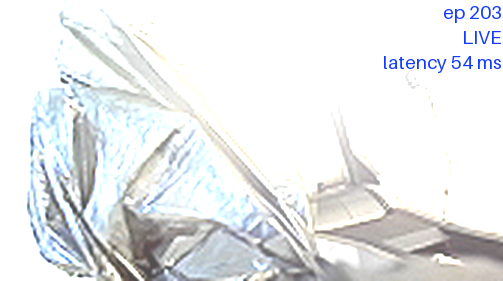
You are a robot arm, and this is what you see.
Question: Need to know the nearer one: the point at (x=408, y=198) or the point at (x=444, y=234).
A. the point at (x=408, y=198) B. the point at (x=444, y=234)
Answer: B

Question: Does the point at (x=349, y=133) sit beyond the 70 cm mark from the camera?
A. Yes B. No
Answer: B

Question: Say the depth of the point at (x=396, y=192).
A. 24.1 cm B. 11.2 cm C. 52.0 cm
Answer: C

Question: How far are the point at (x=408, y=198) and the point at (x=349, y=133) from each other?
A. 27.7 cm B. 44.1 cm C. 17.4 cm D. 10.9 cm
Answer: C

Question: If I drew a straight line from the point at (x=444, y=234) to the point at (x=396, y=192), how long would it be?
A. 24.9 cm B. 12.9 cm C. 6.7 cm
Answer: A

